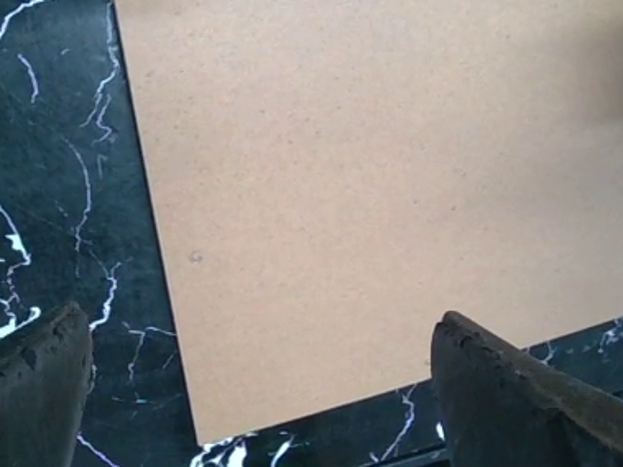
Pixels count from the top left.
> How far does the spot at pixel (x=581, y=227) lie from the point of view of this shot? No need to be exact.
34 cm
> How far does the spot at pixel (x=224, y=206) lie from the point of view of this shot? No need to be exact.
26 cm
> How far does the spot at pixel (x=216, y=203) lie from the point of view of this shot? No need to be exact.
26 cm
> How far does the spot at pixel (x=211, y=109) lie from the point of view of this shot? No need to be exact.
24 cm
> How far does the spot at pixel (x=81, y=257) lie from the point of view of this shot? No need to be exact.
25 cm
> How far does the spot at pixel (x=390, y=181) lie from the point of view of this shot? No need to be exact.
29 cm
